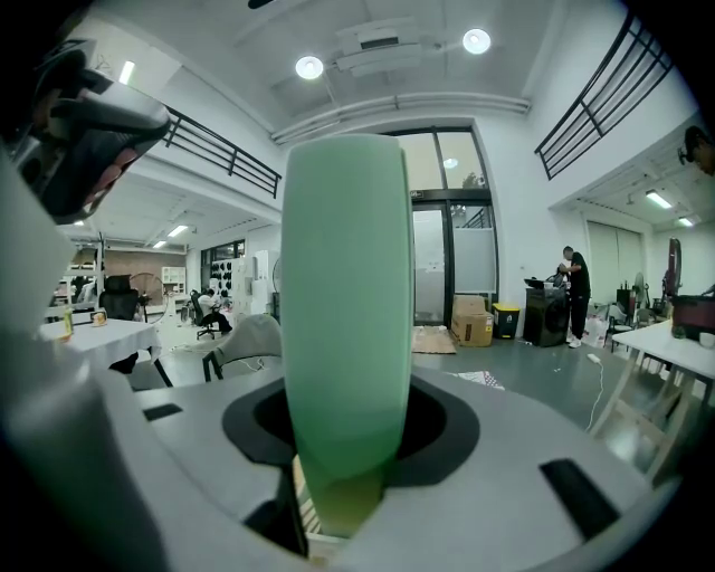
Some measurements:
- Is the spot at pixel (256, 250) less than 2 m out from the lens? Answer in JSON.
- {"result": false}
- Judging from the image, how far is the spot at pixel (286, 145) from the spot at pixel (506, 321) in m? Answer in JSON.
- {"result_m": 6.02}
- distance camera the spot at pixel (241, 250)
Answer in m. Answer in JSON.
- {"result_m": 4.26}
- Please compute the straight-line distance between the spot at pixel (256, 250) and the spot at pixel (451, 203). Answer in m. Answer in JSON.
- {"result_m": 4.50}
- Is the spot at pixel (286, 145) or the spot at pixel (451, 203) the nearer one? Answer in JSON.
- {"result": "spot at pixel (451, 203)"}
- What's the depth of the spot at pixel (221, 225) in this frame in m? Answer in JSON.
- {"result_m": 3.68}
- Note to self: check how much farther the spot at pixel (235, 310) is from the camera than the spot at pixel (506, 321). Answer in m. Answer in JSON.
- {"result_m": 1.44}
